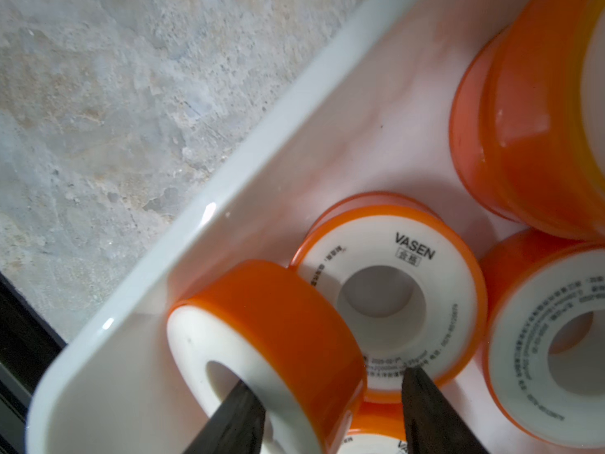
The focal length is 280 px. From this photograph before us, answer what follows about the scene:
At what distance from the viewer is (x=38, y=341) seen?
6.47 inches

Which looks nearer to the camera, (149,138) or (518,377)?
(518,377)

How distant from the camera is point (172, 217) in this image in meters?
0.127

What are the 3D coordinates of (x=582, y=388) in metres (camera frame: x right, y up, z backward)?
(0.098, -0.053, -0.089)

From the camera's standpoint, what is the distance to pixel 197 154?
11.8 cm

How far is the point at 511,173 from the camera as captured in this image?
67 millimetres

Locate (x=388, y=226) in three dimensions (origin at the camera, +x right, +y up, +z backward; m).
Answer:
(0.027, 0.000, -0.084)

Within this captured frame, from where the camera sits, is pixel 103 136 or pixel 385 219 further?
pixel 103 136

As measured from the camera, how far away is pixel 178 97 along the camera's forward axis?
114mm

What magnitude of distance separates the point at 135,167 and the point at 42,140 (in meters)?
0.040

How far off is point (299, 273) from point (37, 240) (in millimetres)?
129

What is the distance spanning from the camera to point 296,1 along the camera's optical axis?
9.8cm

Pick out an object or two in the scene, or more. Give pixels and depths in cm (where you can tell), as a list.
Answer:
- tilted spool [283,320]
- low spool [379,416]: 10.3 cm
- storage box [202,221]
- flat spool [446,307]: 8.8 cm
- end spool [527,131]

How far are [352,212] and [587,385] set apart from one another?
4.01 inches

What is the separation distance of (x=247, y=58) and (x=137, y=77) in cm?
4.5

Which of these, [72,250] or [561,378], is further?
[72,250]

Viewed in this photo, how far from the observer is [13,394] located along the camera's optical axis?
0.166 meters

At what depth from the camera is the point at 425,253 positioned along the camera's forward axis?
84mm
